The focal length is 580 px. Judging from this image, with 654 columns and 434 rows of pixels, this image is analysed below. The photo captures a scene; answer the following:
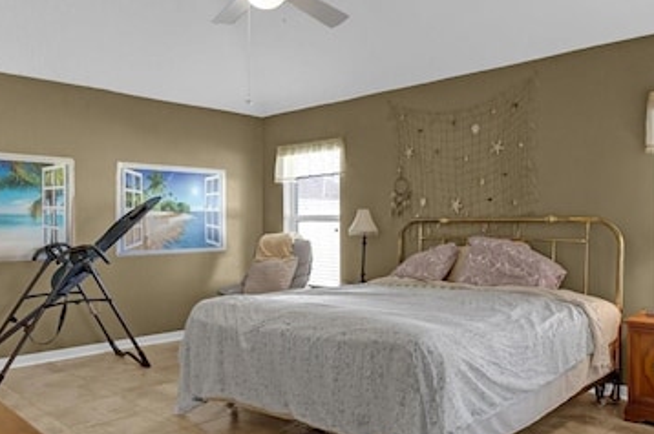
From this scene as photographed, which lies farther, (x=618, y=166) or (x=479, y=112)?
(x=479, y=112)

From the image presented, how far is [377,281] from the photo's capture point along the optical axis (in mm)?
4786

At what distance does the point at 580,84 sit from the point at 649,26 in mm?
608

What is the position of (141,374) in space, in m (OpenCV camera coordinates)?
(-1.50, 1.30, 4.81)

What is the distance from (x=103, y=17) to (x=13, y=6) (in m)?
0.56

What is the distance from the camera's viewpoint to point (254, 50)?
5085mm

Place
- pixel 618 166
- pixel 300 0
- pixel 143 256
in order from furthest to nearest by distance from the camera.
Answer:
pixel 143 256 > pixel 618 166 > pixel 300 0

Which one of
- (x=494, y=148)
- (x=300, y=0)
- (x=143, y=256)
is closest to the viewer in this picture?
(x=300, y=0)

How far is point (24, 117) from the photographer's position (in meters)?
5.23

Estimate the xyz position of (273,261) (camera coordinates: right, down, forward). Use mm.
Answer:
(-500, 430, 5544)

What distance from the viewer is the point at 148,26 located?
4572 mm

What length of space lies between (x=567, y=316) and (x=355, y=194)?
2929 millimetres

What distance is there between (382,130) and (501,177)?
1400 mm

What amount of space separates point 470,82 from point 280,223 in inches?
110

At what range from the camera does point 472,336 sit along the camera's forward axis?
8.89 feet

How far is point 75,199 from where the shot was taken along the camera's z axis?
18.1 feet

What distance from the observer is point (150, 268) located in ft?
19.7

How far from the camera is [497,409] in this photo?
8.90 ft

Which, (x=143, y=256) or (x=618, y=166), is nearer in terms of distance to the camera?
(x=618, y=166)

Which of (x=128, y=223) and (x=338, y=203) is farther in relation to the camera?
(x=338, y=203)

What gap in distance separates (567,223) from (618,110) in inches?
35.4

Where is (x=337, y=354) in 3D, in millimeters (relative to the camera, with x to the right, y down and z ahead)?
(56, 675, 2807)

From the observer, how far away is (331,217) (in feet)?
20.5
